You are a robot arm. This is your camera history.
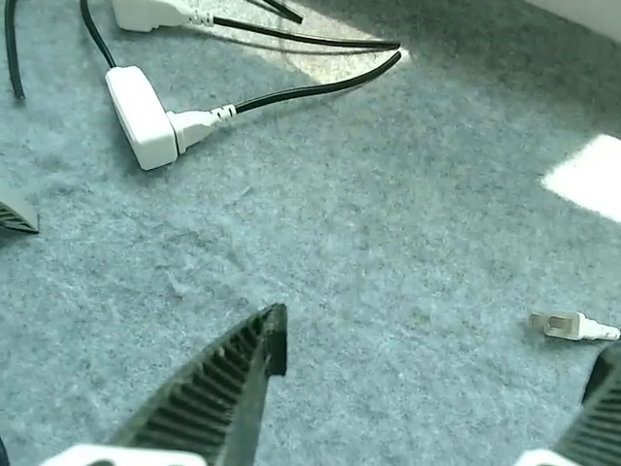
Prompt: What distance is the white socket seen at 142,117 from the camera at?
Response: 22.3 centimetres

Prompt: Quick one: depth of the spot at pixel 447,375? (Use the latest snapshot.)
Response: 22.8 centimetres

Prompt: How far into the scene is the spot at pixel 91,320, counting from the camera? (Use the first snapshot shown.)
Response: 20.9 centimetres

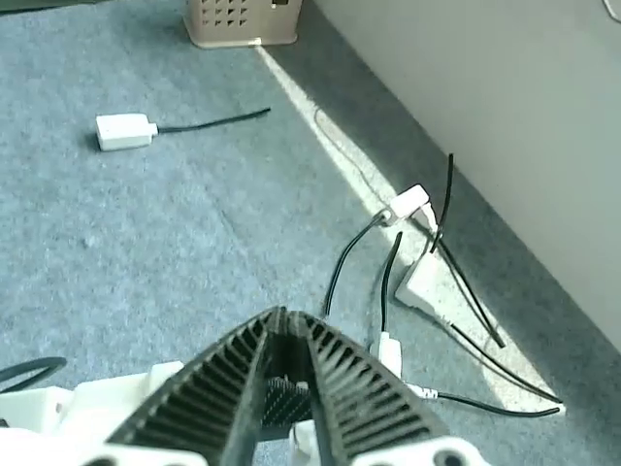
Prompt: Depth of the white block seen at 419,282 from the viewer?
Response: 41.1 centimetres

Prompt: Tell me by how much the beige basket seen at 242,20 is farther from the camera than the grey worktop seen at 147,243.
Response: 13.9 centimetres

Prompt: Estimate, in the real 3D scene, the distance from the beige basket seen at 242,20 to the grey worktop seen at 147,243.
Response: 30.8 centimetres

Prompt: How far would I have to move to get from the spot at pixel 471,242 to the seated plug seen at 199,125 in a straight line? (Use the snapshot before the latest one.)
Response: 16.9 centimetres

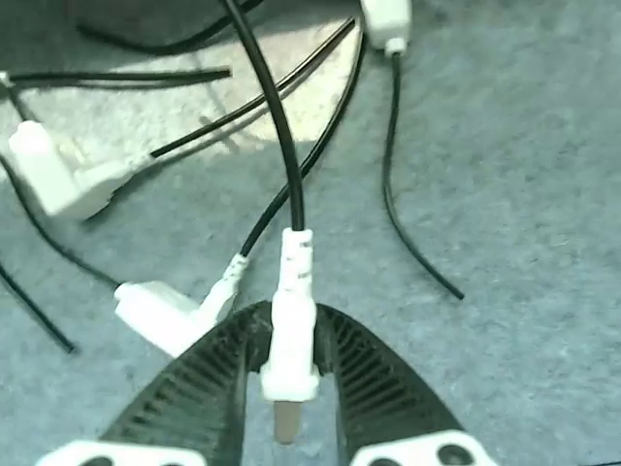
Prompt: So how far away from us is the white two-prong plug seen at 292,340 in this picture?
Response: 11.7 centimetres

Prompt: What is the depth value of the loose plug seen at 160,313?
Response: 20.9 centimetres

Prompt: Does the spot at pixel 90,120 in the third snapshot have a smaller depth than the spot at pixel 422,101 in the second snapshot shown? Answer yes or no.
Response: Yes

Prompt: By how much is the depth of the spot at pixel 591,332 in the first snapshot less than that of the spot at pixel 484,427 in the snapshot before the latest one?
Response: 15.3 centimetres

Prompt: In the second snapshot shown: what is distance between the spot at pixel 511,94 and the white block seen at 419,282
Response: 21.6 centimetres

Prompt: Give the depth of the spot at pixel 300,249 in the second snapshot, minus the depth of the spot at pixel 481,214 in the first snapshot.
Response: 16.2 centimetres

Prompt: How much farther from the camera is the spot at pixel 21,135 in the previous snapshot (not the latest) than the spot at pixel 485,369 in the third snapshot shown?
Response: 21.0 centimetres

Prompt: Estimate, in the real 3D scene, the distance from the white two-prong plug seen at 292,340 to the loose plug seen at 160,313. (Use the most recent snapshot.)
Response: 11.6 centimetres

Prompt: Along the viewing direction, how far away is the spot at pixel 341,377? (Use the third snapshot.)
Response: 9.9 centimetres

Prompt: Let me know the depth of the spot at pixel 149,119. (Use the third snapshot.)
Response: 23.8 centimetres

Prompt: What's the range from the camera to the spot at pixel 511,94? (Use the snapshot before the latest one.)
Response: 44.9 centimetres

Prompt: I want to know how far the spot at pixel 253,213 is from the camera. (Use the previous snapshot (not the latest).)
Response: 43.9 centimetres

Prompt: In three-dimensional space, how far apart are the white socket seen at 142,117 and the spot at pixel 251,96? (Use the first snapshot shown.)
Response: 7.4 centimetres

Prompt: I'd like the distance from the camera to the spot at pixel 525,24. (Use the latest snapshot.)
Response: 20.7 centimetres

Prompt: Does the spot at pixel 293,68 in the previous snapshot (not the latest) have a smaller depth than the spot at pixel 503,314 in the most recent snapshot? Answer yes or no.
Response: No

